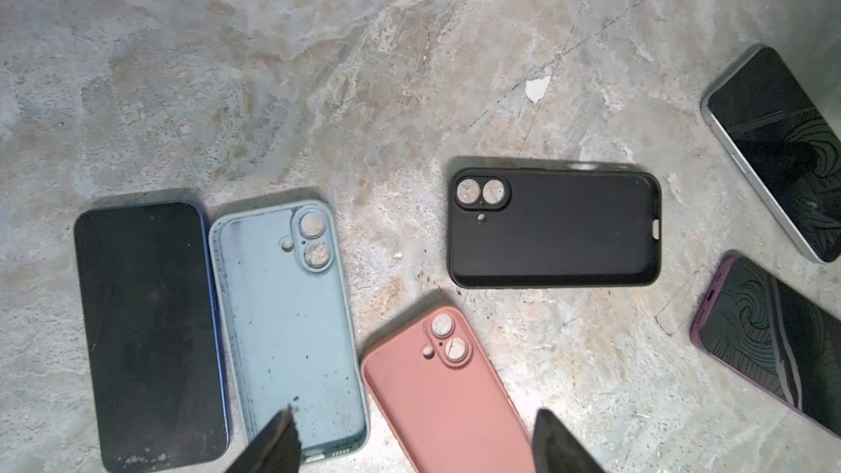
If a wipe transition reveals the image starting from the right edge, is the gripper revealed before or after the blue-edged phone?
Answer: Before.
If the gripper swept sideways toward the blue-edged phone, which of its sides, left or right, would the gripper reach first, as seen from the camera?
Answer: Right.
